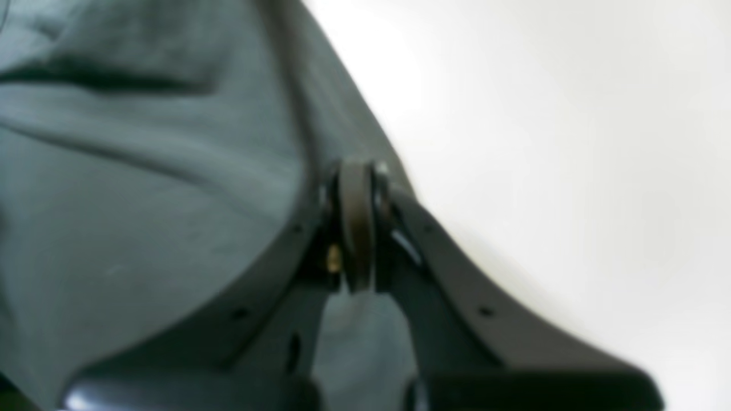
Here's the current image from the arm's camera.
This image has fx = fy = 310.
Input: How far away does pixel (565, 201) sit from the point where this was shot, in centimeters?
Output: 12.7 centimeters
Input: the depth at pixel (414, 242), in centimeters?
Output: 7.8 centimeters
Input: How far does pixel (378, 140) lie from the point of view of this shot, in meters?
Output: 0.145 meters
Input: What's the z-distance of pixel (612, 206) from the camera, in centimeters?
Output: 12.3 centimeters
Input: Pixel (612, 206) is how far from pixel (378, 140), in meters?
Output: 0.099 meters
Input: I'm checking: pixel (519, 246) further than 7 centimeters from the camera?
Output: Yes
